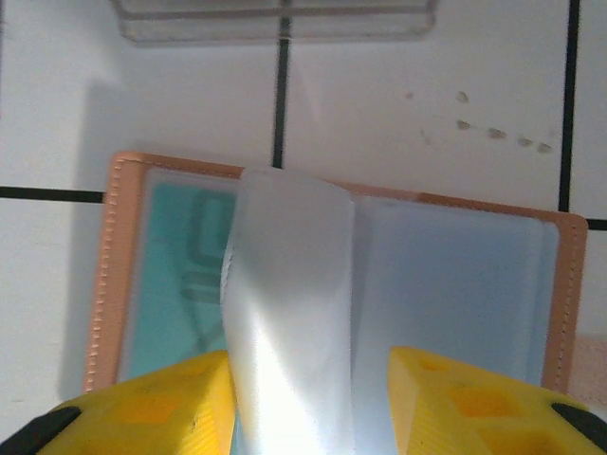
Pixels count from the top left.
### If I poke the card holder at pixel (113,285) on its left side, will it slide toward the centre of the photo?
yes

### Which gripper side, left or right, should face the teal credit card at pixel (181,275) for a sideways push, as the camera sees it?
left

